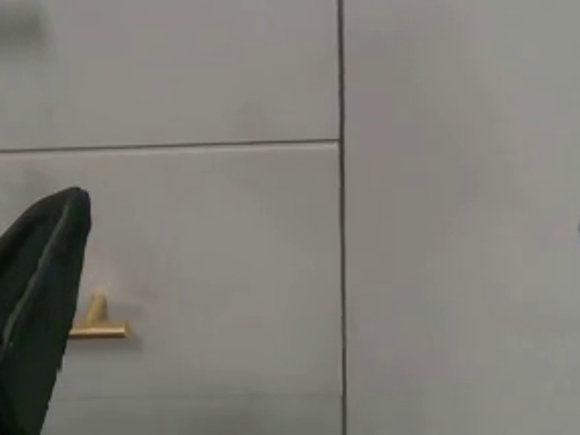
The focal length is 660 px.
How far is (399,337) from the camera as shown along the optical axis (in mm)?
449

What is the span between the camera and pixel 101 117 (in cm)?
32.4

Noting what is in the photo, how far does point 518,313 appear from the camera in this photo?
428 millimetres

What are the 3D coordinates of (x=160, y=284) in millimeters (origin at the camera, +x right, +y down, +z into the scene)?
(-83, 43, 413)

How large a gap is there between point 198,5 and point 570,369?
0.371m

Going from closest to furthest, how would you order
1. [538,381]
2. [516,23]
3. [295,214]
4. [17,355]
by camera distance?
[17,355] → [516,23] → [295,214] → [538,381]

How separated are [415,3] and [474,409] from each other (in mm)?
351

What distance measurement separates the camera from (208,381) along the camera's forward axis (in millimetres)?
489

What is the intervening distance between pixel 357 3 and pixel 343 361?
10.76 inches

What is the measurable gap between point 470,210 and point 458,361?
0.490 feet

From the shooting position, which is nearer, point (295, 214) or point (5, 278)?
point (5, 278)

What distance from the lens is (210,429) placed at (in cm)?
54.1

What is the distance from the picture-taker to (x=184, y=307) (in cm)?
42.7

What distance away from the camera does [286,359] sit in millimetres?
467

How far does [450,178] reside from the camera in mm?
350

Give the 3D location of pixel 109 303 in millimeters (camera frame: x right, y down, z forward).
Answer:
(-118, 56, 426)

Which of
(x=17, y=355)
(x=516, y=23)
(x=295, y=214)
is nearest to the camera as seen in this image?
(x=17, y=355)

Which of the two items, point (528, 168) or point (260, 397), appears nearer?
point (528, 168)

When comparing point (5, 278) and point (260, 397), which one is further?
point (260, 397)

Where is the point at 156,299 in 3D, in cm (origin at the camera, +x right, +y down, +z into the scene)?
(-8.7, 5.3, 42.2)

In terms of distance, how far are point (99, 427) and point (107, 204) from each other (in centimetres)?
26.1

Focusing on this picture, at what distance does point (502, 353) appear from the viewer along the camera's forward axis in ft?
1.511

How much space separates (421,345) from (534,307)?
80mm
